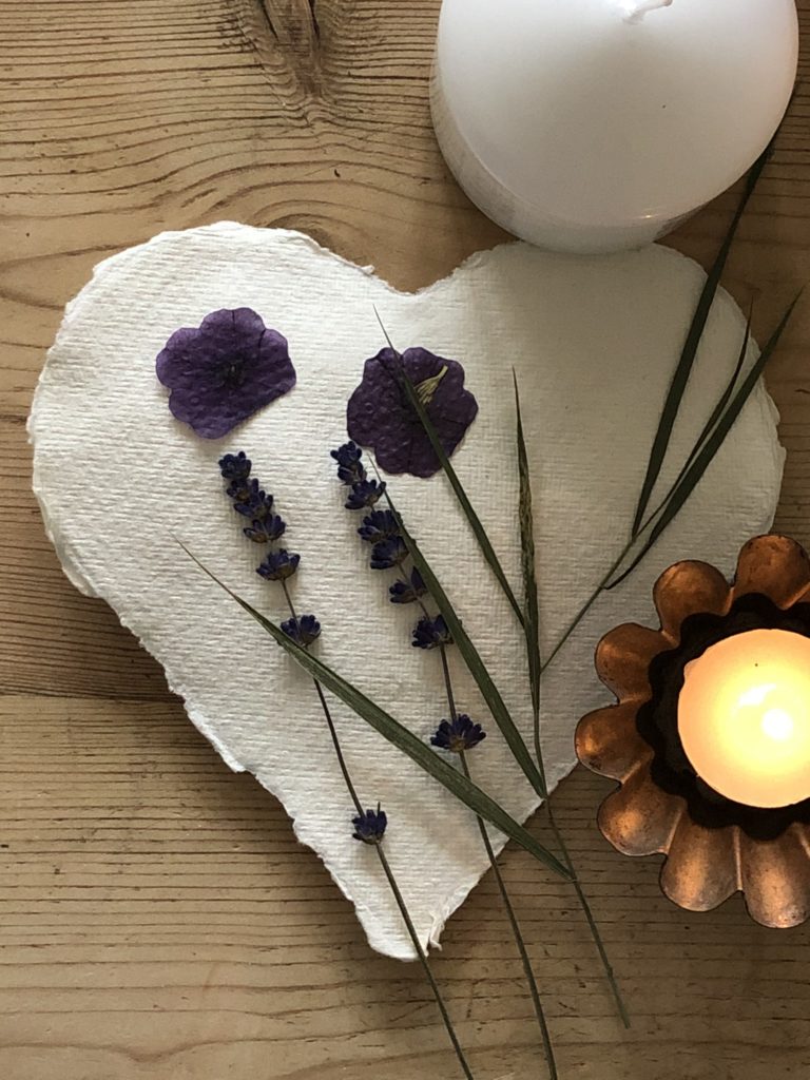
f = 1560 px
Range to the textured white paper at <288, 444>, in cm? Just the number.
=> 33.5
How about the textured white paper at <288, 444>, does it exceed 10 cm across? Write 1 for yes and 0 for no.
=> 1
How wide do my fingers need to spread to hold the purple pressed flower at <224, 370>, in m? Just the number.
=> 0.028
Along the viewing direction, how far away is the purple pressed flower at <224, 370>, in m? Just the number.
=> 0.333
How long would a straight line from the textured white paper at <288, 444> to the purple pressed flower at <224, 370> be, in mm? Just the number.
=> 21
